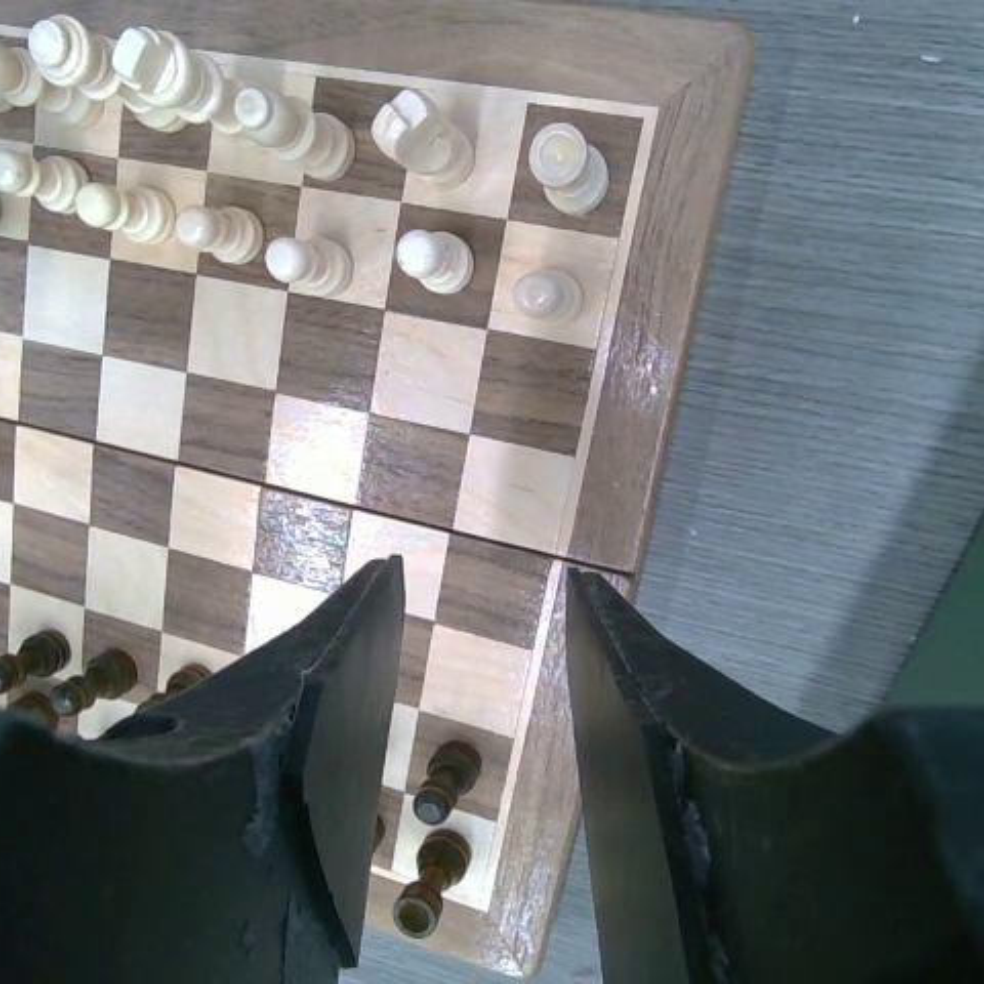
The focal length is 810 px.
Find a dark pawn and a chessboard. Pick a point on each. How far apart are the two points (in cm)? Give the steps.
Dark pawn: pixel (454, 767), depth ≈ 23.8 cm
Chessboard: pixel (212, 429), depth ≈ 24.6 cm
Difference across the image ≈ 12.6 cm
Depth difference = 24.6 - 23.8 = 0.8 cm
Total distance = √(difference across the image² + depth difference²) = √(12.6² + 0.8²) = 12.6 cm
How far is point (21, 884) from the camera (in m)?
0.037
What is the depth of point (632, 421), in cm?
21.6
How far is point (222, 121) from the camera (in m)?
0.205
